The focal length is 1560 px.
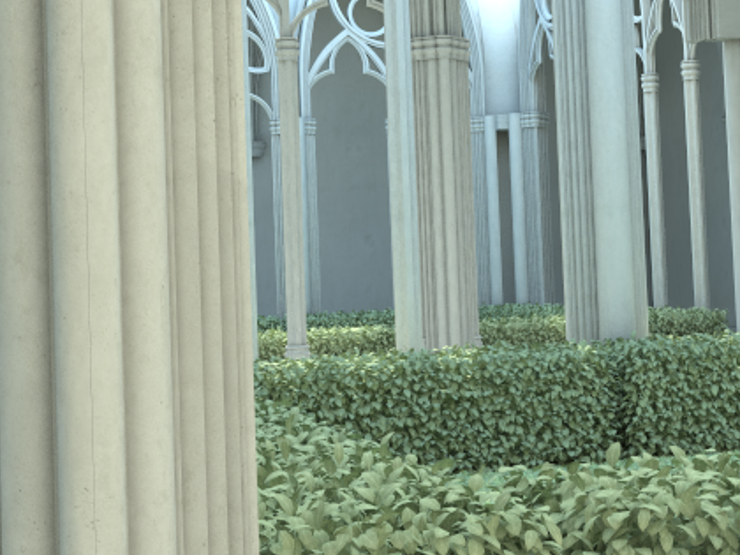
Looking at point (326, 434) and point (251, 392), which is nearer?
point (251, 392)

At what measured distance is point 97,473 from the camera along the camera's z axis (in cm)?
299

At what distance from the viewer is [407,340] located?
12.1m

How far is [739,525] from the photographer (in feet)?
13.3

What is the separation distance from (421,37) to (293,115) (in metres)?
1.66

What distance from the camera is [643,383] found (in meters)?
11.5

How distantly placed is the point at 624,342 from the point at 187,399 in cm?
892

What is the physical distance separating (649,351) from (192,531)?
8609 mm

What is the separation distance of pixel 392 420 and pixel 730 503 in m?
6.94

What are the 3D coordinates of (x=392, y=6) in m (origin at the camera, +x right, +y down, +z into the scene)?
(0.17, -2.12, 12.15)

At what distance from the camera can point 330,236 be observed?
97.4 feet

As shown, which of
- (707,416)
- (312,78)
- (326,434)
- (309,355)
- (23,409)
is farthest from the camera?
(312,78)

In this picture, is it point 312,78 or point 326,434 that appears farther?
point 312,78

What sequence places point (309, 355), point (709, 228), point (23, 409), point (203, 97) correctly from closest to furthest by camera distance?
1. point (23, 409)
2. point (203, 97)
3. point (309, 355)
4. point (709, 228)

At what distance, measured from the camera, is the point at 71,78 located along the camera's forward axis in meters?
2.98

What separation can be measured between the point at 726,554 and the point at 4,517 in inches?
74.4

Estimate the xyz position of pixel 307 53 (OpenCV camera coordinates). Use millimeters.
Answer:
(-1011, -3630, 25315)

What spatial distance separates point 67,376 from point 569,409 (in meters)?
8.67

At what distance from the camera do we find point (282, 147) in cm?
1665

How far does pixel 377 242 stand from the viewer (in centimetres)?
2990

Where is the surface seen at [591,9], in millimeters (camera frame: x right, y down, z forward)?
(1765, -2139, 12300)

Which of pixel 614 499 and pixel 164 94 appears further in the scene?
pixel 614 499

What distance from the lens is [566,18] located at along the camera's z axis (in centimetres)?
1245
